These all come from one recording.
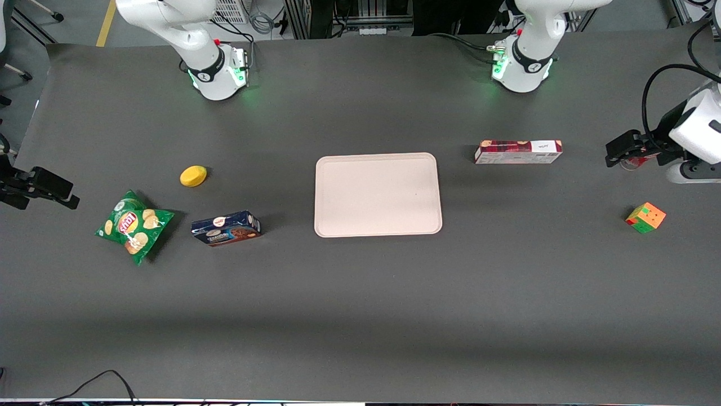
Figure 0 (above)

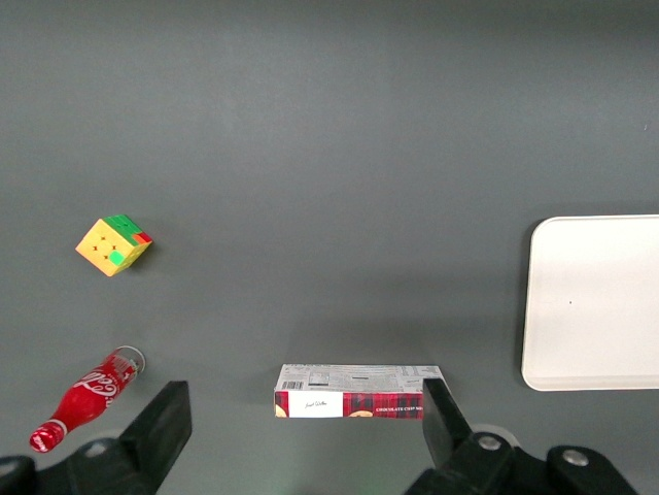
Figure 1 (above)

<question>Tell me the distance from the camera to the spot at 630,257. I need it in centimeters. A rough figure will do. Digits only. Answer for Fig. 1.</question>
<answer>57</answer>
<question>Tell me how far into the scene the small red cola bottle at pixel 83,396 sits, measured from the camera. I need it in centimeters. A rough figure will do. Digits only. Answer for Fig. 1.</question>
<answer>48</answer>
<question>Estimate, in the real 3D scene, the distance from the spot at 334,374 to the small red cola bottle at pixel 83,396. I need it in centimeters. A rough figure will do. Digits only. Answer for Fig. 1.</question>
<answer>32</answer>
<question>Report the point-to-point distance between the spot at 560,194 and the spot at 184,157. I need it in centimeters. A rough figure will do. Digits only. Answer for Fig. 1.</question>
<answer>52</answer>
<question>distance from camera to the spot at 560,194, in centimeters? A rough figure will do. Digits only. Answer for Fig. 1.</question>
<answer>55</answer>
